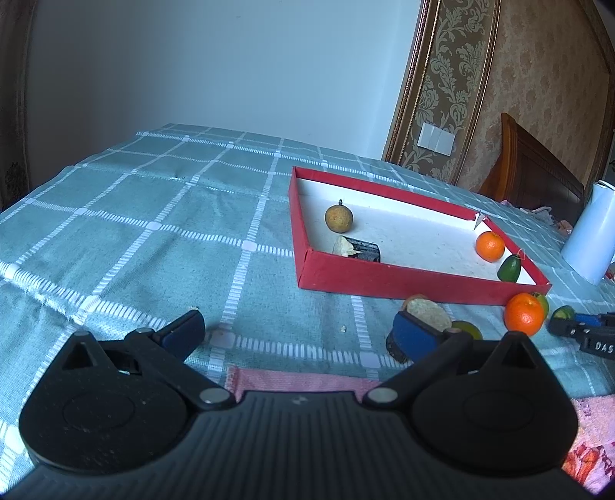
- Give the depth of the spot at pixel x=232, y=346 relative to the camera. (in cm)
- Its depth is about 15.2 centimeters.
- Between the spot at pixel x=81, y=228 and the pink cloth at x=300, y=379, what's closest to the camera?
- The pink cloth at x=300, y=379 sits closer.
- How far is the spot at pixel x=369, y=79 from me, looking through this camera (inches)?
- It's 32.3 inches away.
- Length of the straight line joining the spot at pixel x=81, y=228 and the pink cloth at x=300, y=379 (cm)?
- It comes to 22.4 centimeters.
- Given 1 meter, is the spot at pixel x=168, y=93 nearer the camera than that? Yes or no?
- Yes.
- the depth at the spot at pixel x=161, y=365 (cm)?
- Estimated at 7.0 centimeters.
